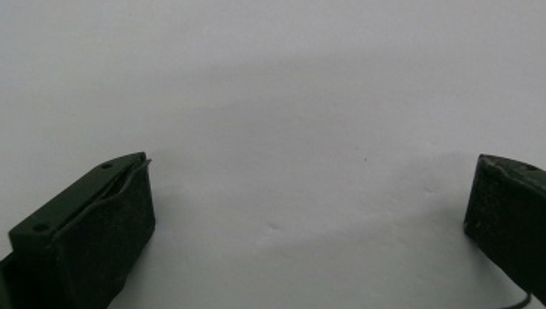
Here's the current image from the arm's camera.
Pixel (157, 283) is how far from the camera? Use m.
0.095
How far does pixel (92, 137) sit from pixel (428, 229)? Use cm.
12.2
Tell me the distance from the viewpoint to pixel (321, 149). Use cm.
11.8
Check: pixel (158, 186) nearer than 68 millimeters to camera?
nope
